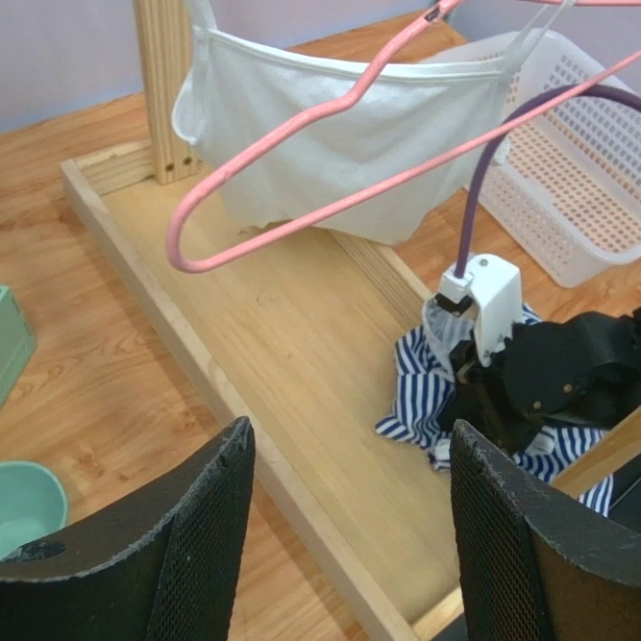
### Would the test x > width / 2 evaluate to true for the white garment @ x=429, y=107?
yes

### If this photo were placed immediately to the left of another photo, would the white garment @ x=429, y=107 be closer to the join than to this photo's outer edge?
yes

